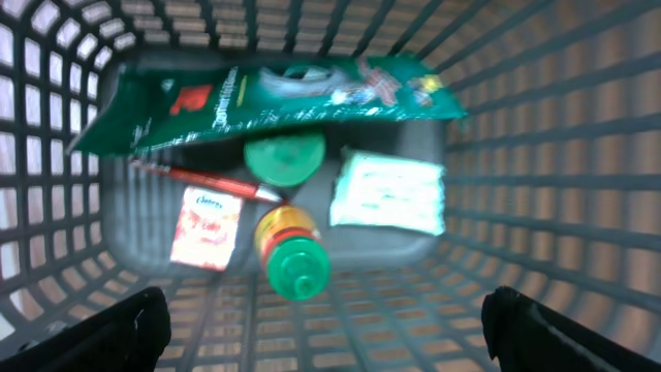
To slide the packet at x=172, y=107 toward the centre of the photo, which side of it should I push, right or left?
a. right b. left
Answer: b
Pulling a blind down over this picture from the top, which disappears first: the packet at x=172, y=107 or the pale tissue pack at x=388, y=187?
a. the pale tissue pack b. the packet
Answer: b
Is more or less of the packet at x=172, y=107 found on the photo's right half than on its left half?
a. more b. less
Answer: b
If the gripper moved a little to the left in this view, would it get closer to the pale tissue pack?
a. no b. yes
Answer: a
